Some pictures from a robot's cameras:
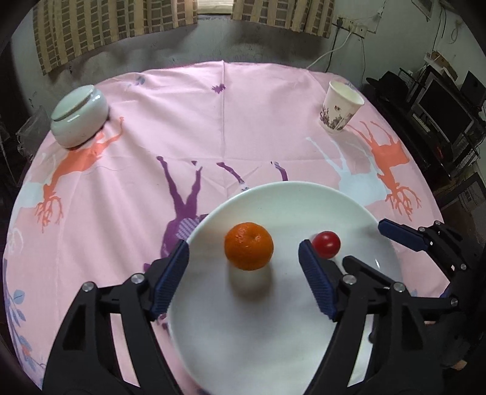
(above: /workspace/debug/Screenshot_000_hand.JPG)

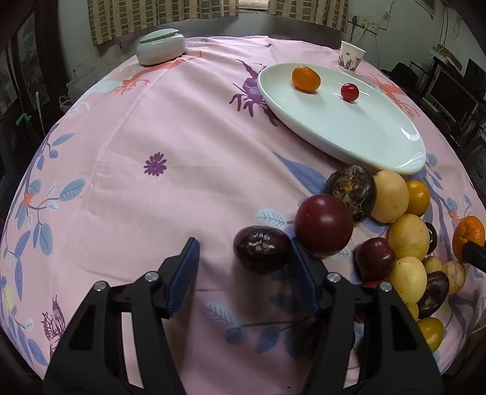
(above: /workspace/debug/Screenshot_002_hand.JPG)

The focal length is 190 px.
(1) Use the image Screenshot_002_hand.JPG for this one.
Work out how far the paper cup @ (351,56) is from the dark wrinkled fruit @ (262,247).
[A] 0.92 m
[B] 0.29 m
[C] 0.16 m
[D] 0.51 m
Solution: D
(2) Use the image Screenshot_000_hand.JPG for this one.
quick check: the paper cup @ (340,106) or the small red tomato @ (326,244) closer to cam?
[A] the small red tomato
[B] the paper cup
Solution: A
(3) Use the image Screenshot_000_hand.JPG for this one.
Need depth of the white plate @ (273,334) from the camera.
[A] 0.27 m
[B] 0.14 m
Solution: B
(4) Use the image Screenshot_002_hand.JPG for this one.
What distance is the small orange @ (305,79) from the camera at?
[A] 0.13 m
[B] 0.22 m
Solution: B
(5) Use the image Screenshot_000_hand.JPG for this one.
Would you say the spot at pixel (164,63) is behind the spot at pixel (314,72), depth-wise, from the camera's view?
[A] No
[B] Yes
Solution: B
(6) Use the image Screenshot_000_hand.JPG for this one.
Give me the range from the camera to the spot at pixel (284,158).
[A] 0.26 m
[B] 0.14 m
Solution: A
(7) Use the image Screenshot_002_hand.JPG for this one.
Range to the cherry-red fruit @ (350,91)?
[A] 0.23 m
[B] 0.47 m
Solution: A
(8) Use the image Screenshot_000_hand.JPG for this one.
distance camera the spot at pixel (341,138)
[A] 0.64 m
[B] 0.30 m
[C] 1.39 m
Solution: B
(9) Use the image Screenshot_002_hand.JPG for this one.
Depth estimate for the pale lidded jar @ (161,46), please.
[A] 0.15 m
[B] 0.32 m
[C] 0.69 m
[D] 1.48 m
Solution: B
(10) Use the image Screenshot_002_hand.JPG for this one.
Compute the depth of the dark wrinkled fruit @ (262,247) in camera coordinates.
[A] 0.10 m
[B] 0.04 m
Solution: A
